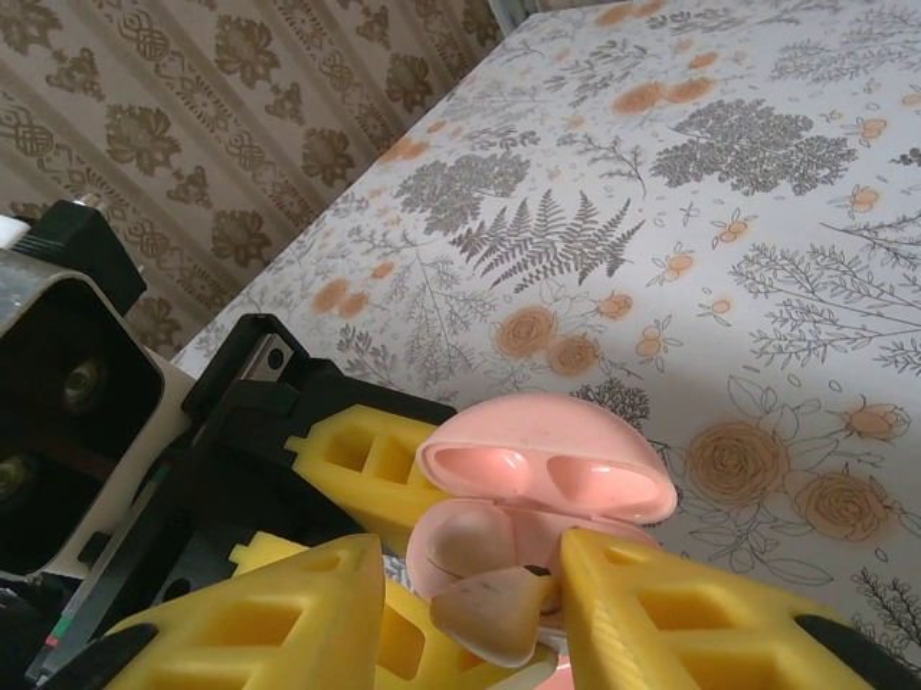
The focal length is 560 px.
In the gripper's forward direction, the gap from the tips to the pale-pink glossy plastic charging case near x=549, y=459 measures 0.012 m.
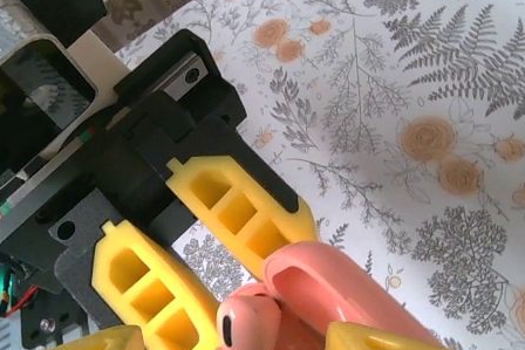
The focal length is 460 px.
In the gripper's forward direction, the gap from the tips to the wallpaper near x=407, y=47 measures 0.345 m.
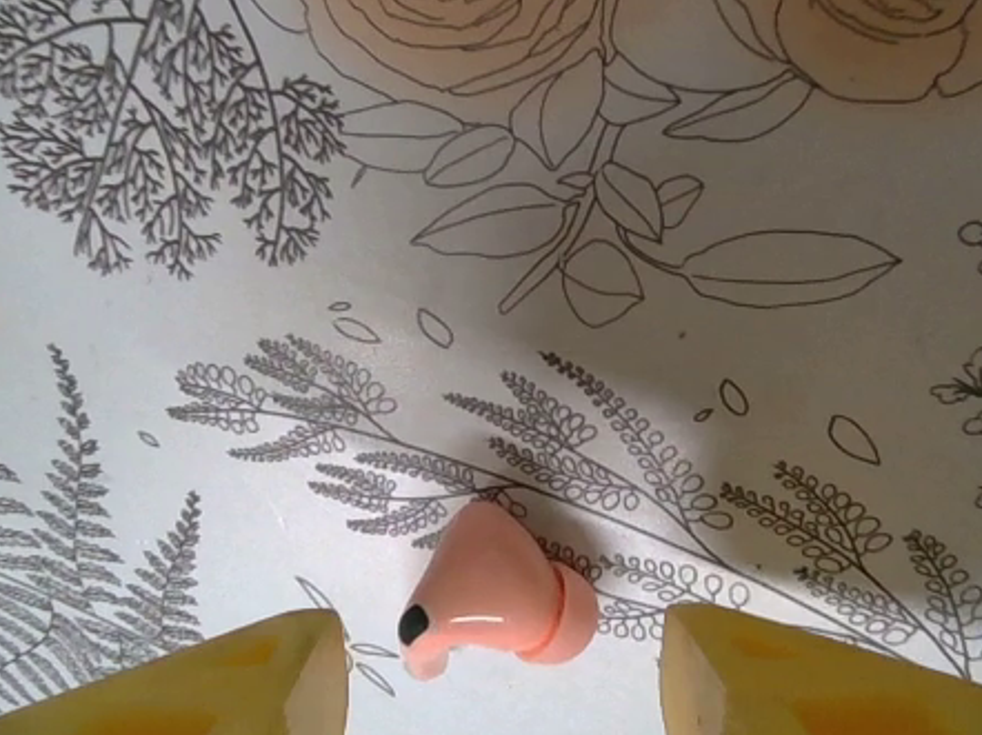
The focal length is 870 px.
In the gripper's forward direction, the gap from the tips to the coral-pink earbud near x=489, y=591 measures 0.008 m.
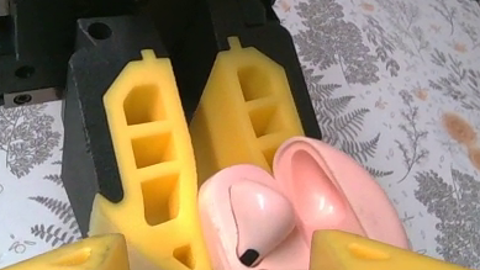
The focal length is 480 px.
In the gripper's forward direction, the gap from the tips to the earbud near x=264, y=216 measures 0.014 m.
